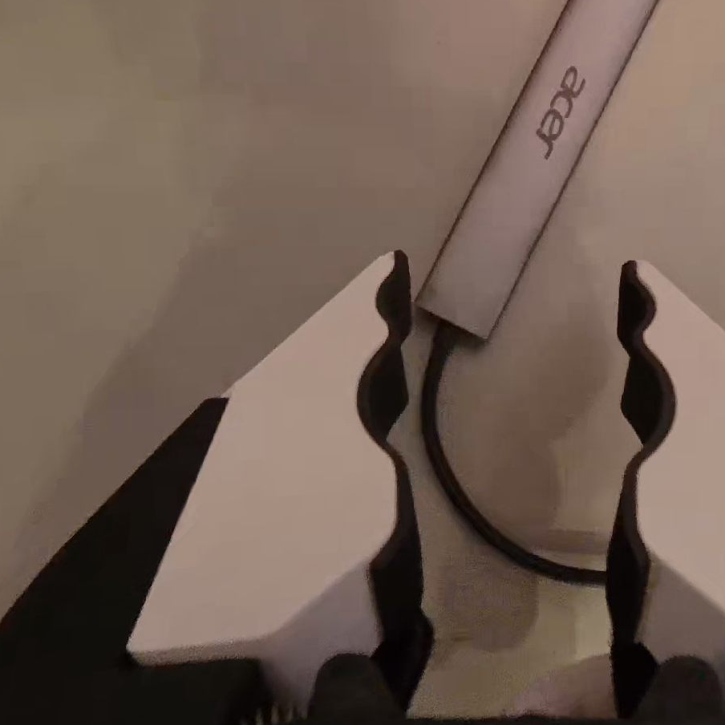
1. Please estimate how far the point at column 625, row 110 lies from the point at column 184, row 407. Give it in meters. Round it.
0.14 meters.
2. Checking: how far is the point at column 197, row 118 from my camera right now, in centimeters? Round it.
18 centimeters.
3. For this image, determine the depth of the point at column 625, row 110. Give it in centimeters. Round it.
16 centimeters.
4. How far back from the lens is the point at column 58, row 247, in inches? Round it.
8 inches.
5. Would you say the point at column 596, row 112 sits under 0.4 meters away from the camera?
Yes.
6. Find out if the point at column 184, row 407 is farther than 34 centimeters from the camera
No.
